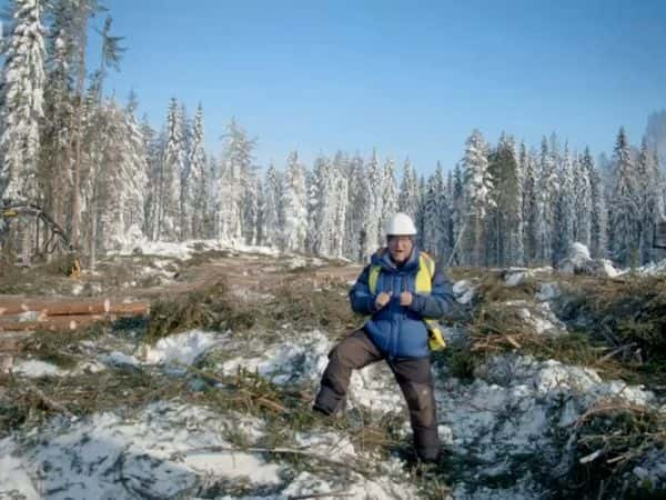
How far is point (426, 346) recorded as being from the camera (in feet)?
16.5

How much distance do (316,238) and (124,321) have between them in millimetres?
58140

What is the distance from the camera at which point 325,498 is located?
410 cm

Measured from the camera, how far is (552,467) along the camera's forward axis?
186 inches

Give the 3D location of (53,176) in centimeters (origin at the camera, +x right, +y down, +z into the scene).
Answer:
(-1424, -378, 2899)

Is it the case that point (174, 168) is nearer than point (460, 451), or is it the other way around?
point (460, 451)

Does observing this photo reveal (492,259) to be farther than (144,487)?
Yes

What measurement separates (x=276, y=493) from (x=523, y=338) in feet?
13.9

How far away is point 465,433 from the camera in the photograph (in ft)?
18.6

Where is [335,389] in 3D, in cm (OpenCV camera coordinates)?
(3, 129, 508)

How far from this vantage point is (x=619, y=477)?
398 cm

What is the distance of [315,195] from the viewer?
224ft

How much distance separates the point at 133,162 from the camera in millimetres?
50416

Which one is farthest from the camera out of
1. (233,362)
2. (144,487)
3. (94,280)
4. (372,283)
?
(94,280)

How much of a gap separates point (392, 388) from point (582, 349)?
242 centimetres

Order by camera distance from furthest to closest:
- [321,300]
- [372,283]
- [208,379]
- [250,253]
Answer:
[250,253]
[321,300]
[208,379]
[372,283]

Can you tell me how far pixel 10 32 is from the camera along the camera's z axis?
27.2 metres

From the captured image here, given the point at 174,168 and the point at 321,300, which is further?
the point at 174,168

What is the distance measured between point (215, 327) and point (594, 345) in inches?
222

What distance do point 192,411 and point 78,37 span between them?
24823mm

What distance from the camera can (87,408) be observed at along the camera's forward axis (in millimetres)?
5357

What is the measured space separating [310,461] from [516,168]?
2093 inches

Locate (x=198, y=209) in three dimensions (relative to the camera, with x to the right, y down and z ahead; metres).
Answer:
(-15.31, -4.62, 63.67)
